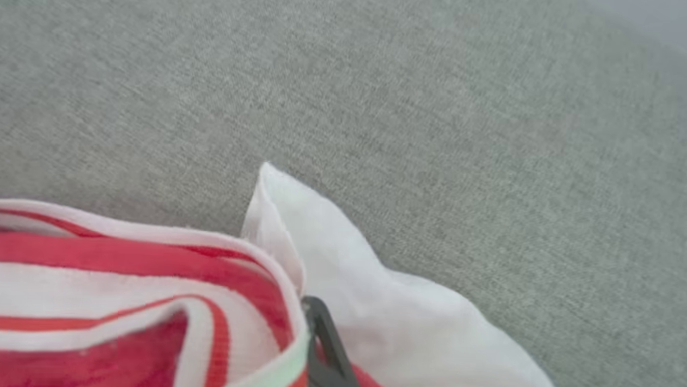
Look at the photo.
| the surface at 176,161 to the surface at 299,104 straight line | 4.9cm |
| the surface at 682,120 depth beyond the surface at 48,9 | 4.3cm |
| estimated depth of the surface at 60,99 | 14.2cm |
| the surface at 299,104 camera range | 16.0cm |
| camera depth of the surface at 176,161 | 14.2cm |
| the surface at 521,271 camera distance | 15.2cm |
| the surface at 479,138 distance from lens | 17.0cm |
